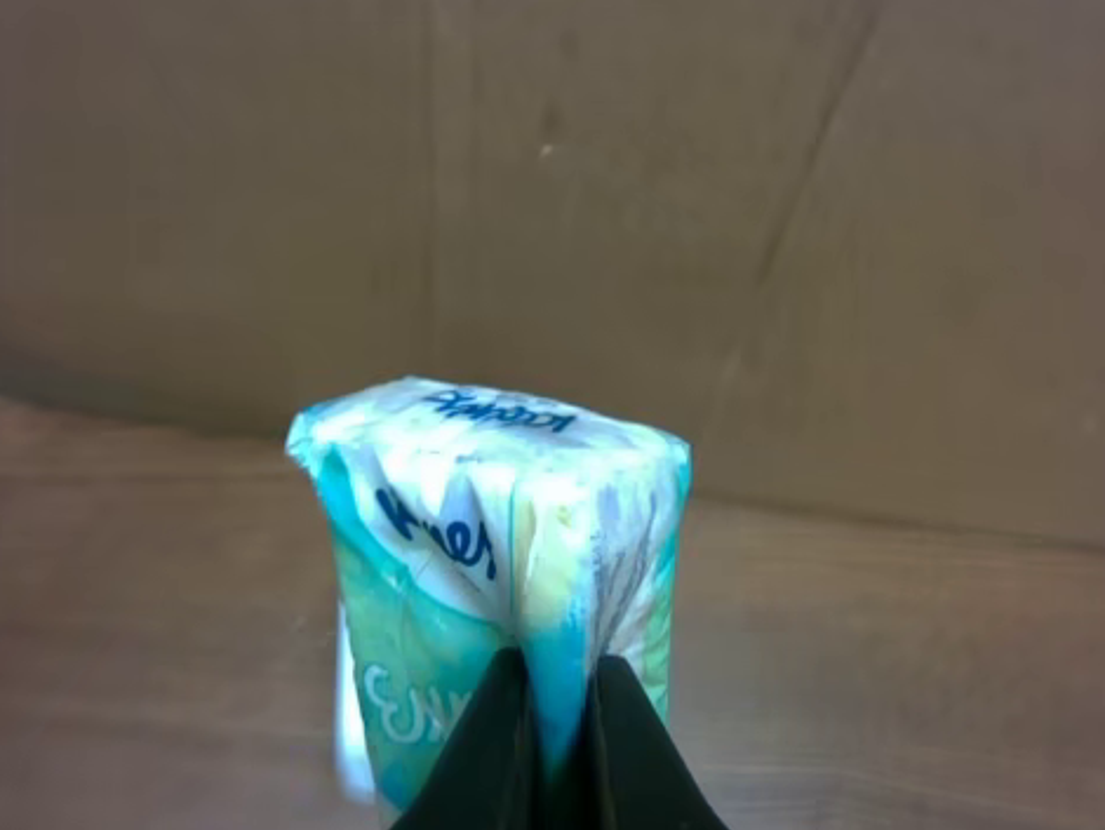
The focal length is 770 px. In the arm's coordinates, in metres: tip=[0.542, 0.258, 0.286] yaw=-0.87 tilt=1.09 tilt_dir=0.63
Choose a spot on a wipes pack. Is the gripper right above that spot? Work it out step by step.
Wipes pack: pixel (504, 497)
Going straight down, the gripper lands at: (581, 691)
Gap right in the picture ≈ -0.012 m
Gap up in the picture ≈ 0.015 m
Picture right, in the arm's axes = (cos(yaw), sin(yaw)) = (cos(-0.87), sin(-0.87)) = (0.645, -0.764)
Picture up, in the arm's axes = (-sin(yaw), cos(yaw)) = (0.764, 0.645)
Move = gap right · picture right + gap up · picture up = -0.012 · (0.645, -0.764) + 0.015 · (0.764, 0.645) = (0.004, 0.019) m
New position = tip + move = (0.542, 0.258) + (0.004, 0.019) = (0.546, 0.277) m
Length of the move = √(0.004² + 0.019²) = 0.019 m
Lined up (within 0.02 m)? 0.019 < 0.02, so yes
